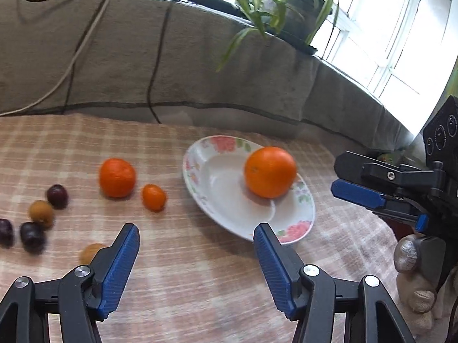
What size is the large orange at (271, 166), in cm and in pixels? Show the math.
True span ≈ 6.4 cm
Edge pixels: (258, 194), (281, 148)
Span in the image = sqrt((281 - 258)^2 + (194 - 148)^2) = 51 px
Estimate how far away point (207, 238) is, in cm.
22.3
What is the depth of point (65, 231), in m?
0.177
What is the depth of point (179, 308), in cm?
15.7
